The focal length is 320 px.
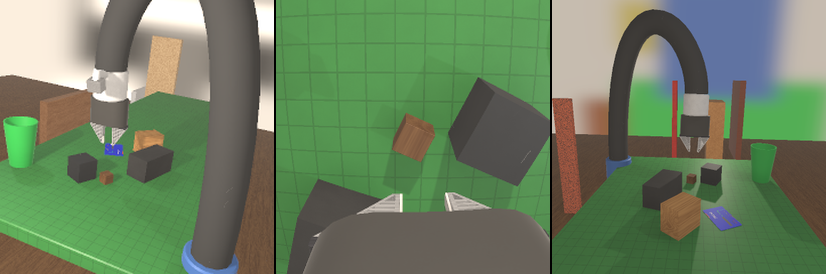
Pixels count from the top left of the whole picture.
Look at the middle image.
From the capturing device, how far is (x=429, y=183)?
263 mm

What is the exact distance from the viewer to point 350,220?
9.5cm

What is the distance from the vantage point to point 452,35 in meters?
0.219

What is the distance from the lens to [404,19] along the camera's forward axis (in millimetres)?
214

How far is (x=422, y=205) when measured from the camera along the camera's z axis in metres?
0.272
